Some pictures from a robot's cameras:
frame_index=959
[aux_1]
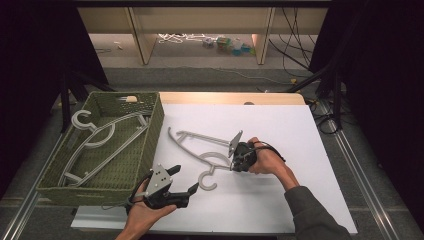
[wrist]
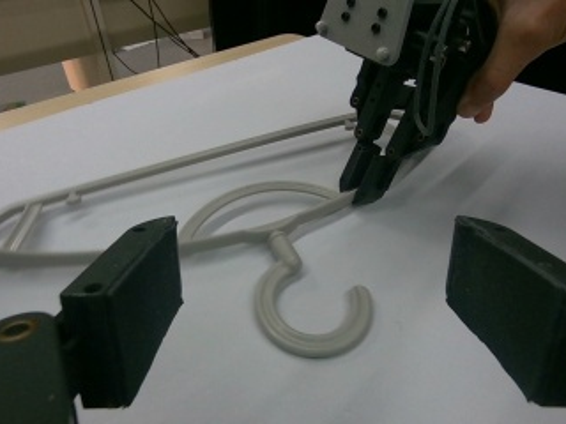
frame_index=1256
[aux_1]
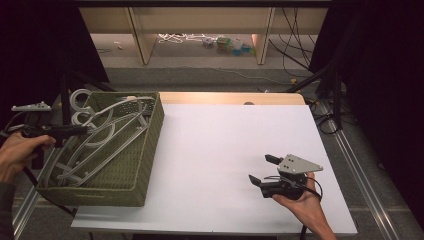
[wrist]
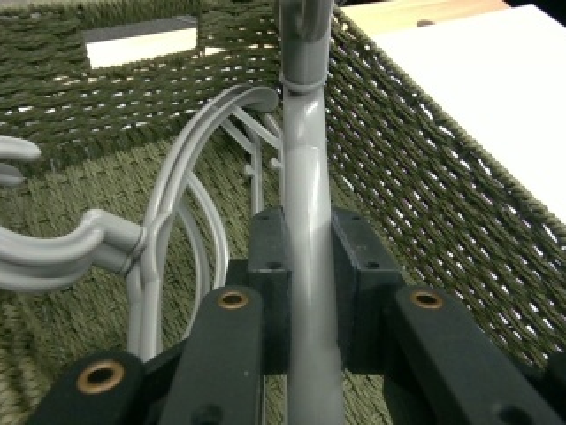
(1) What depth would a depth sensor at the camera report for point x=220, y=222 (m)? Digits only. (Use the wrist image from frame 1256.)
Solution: 0.255
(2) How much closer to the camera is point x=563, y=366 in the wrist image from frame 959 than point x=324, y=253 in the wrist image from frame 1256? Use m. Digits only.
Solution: 0.029
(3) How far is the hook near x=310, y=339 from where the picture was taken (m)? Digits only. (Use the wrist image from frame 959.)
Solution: 0.200
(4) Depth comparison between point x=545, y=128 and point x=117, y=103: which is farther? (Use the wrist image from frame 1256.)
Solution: point x=545, y=128
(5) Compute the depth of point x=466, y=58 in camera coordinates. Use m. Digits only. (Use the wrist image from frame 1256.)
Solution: 0.532
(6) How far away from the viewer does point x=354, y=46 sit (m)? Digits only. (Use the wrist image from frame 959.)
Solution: 0.221
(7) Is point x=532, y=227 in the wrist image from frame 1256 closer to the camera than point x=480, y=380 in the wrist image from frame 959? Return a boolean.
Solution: False
